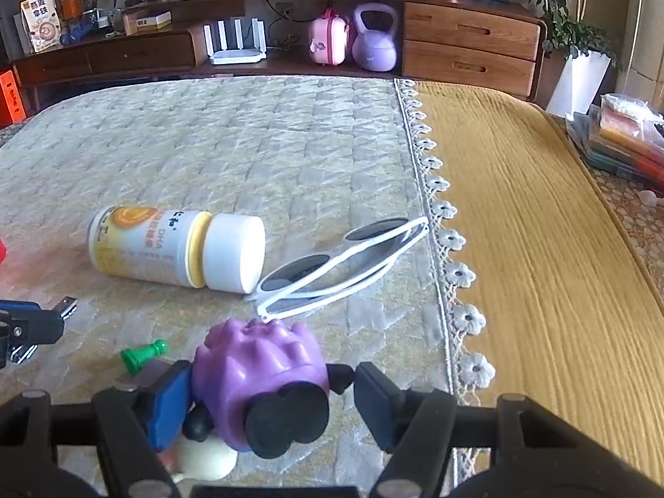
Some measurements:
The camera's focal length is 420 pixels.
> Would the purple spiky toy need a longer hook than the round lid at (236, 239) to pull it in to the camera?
no
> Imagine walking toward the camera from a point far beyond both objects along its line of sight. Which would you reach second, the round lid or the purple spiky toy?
the purple spiky toy
